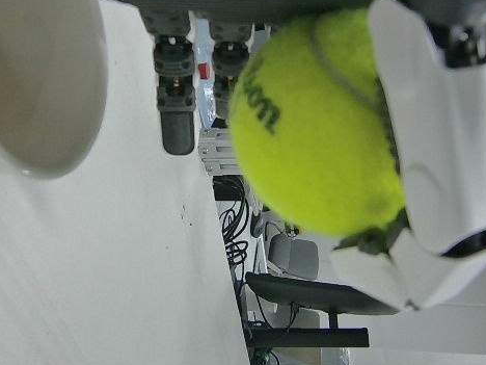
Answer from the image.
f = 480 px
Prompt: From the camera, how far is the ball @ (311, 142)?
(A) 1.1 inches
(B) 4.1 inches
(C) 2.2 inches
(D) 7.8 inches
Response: B

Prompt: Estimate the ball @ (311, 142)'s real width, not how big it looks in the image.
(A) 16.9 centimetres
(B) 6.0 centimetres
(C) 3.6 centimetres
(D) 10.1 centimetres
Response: C

